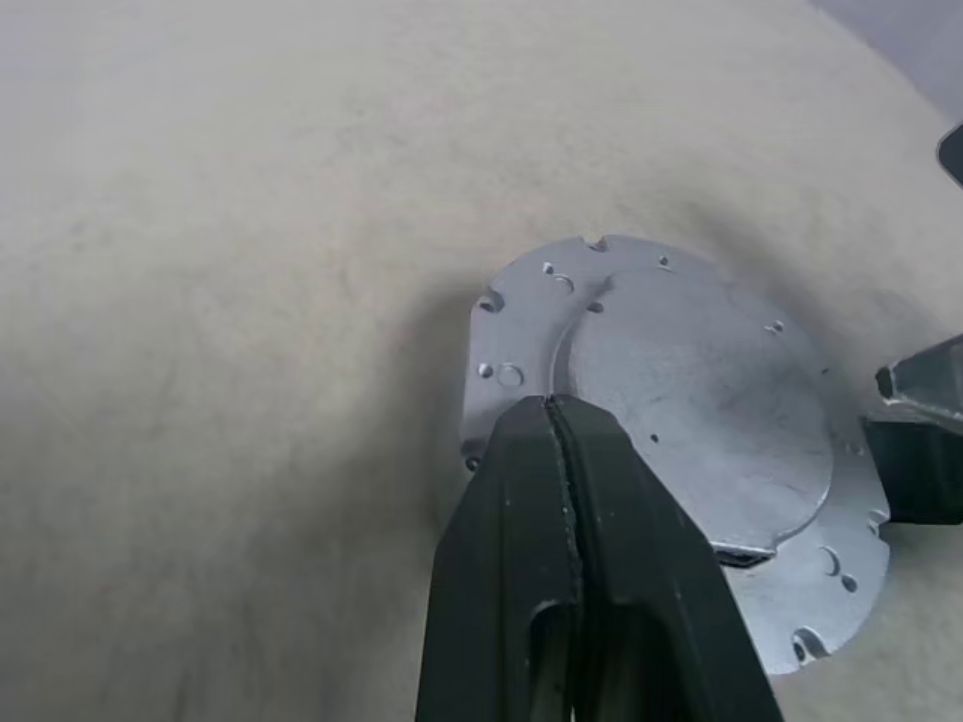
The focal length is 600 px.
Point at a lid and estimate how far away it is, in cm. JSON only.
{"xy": [677, 406], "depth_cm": 11.8}
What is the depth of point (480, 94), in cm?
20.7
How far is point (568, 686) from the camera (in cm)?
6.2
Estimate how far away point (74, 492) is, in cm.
10.0
